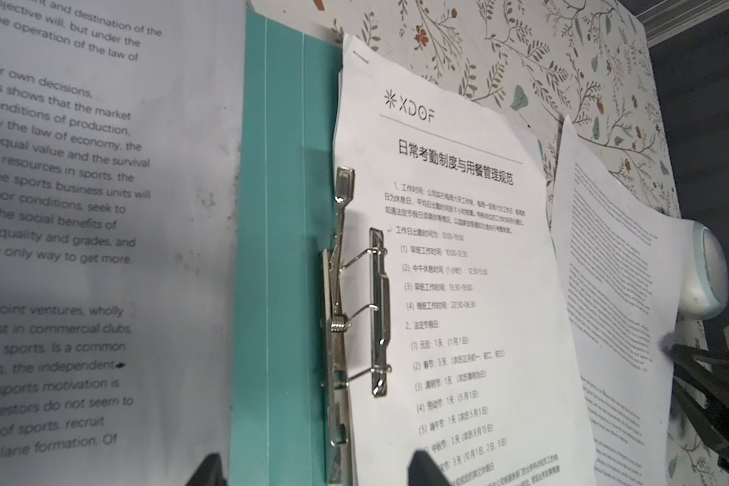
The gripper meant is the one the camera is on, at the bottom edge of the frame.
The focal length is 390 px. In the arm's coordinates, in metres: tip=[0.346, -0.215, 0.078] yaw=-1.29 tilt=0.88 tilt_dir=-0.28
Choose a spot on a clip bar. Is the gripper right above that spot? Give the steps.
Clip bar: at (335, 328)
Going straight down, the gripper lands at: (229, 438)
Offset right in the picture ≈ 0.047 m
Offset up in the picture ≈ 0.038 m
Picture right, in the arm's axes = (cos(yaw), sin(yaw)) = (cos(-1.29), sin(-1.29)) = (0.277, -0.961)
Picture up, in the arm's axes = (-sin(yaw), cos(yaw)) = (0.961, 0.277)
Move = offset right * picture right + offset up * picture up = 0.047 * (0.277, -0.961) + 0.038 * (0.961, 0.277) = (0.050, -0.035) m
Target = tip + move = (0.346, -0.215) + (0.050, -0.035) = (0.396, -0.250) m
Distance to move = sqrt(0.050^2 + (-0.035)^2) = 0.061 m
Lined up (within 0.02 m)? 0.061 >= 0.02, so no
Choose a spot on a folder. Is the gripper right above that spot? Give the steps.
Folder: at (283, 269)
Going straight down, the gripper lands at: (229, 438)
Offset right in the picture ≈ 0.024 m
Offset up in the picture ≈ 0.062 m
Picture right, in the arm's axes = (cos(yaw), sin(yaw)) = (cos(-1.29), sin(-1.29)) = (0.277, -0.961)
Picture up, in the arm's axes = (-sin(yaw), cos(yaw)) = (0.961, 0.277)
Move = offset right * picture right + offset up * picture up = 0.024 * (0.277, -0.961) + 0.062 * (0.961, 0.277) = (0.066, -0.006) m
Target = tip + move = (0.346, -0.215) + (0.066, -0.006) = (0.412, -0.221) m
Distance to move = sqrt(0.066^2 + (-0.006)^2) = 0.066 m
Lined up (within 0.02 m)? 0.066 >= 0.02, so no
